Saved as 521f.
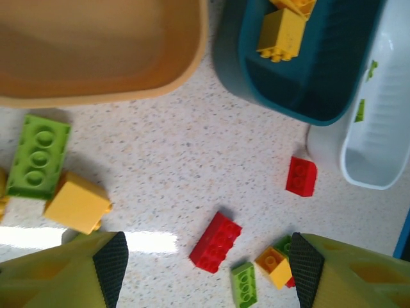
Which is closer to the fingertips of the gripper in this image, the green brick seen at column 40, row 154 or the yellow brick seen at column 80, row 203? the yellow brick
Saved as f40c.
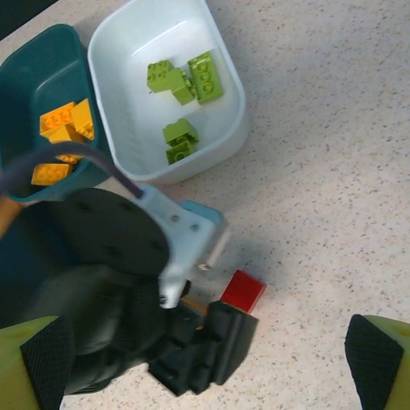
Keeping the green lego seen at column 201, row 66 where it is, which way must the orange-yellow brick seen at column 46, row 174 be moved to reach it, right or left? right
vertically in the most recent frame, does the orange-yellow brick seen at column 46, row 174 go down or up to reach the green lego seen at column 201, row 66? up
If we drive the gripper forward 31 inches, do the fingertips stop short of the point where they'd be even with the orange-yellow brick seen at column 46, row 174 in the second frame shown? no
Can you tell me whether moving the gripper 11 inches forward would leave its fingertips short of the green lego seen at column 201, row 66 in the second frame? yes
